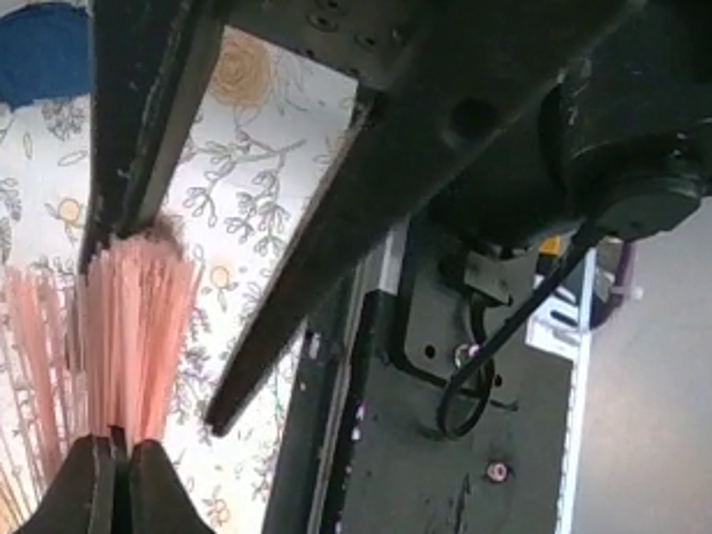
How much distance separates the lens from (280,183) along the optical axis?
0.442 metres

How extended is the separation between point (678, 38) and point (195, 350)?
8.18 inches

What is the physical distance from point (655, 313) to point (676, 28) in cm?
21.9

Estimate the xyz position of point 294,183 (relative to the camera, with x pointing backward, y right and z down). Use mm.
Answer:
(-446, -29, -36)

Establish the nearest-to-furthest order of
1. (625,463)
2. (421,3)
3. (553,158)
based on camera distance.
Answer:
(421,3) → (553,158) → (625,463)

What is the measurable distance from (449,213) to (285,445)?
134 mm

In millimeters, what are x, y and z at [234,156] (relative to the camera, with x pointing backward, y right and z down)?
(-430, -53, -48)

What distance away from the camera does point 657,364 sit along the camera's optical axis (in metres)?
0.560

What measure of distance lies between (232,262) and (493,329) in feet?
0.437

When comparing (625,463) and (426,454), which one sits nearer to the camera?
(426,454)

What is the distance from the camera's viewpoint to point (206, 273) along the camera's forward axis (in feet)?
1.343

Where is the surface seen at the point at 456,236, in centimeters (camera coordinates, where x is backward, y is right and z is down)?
(-48.3, 4.3, -1.3)

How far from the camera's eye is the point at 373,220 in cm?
16.2

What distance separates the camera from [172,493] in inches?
4.41

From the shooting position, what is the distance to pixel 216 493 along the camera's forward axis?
0.387m

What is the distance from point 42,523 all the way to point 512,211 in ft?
1.240

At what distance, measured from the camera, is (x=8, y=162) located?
14.39 inches

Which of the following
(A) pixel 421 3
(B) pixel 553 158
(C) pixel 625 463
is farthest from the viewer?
(C) pixel 625 463

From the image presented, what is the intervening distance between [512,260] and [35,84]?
24.2 centimetres

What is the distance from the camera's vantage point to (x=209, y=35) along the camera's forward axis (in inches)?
6.46

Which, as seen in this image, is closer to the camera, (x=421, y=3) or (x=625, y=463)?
(x=421, y=3)

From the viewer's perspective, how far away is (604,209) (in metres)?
0.406
